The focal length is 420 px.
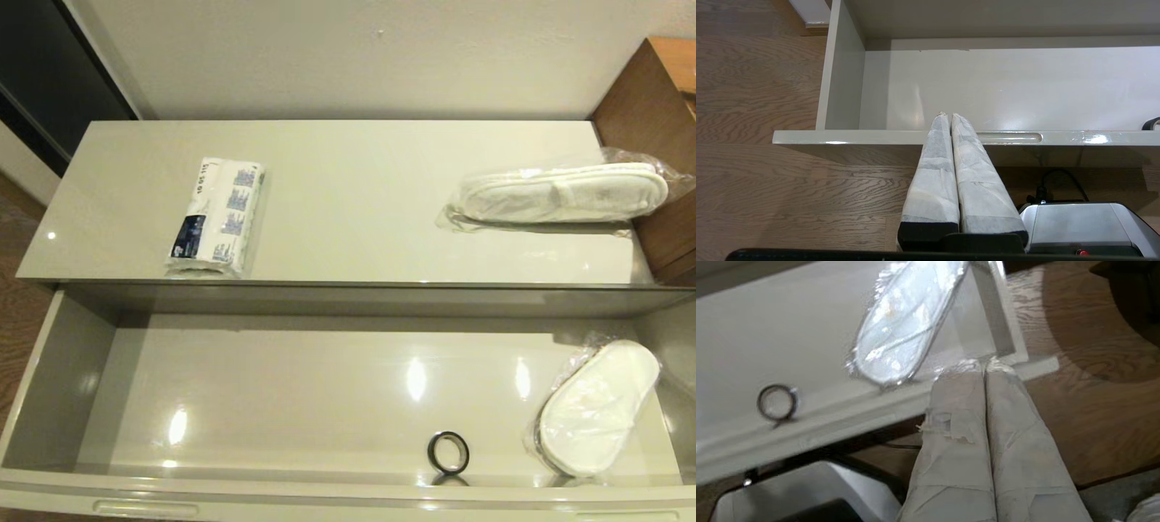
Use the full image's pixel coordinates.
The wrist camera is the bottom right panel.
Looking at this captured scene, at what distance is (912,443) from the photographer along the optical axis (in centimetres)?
112.1

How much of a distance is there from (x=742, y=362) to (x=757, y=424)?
0.110m

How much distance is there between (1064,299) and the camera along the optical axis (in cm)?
113.1

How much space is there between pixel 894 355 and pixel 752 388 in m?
0.259

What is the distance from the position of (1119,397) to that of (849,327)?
809 mm

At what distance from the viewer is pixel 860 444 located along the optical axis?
1.118 meters

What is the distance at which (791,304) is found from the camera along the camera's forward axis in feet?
2.378

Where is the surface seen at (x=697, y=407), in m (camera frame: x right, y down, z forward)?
(-0.395, 0.028, 0.731)

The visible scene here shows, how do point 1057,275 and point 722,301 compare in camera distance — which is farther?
point 1057,275

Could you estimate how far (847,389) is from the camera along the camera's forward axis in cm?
73.4

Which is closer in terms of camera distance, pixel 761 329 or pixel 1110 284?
pixel 761 329

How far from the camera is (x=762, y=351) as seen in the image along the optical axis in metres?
0.728

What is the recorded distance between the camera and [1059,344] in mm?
1137

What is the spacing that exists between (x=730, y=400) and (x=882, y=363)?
0.279m

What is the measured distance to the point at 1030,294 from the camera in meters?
1.131

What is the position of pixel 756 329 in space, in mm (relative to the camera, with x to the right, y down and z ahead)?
(-292, -105, 726)

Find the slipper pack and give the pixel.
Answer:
(912, 308)
